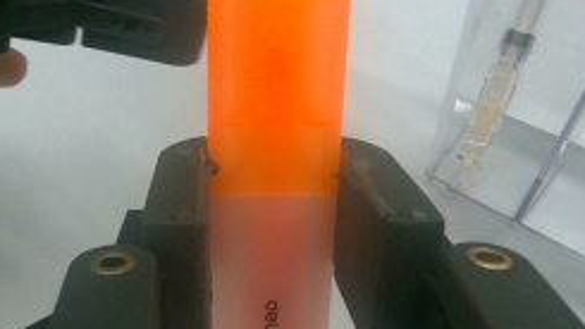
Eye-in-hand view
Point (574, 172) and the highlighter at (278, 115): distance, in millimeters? I'd say 140 mm.
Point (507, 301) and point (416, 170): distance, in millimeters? I'd say 180 mm.
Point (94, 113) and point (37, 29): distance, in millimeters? I'd say 135 mm.
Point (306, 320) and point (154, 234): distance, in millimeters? I'd say 40 mm.
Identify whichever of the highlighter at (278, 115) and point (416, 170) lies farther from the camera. Point (416, 170) is farther.
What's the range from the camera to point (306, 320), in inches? Roughly 3.9 in from the viewpoint.
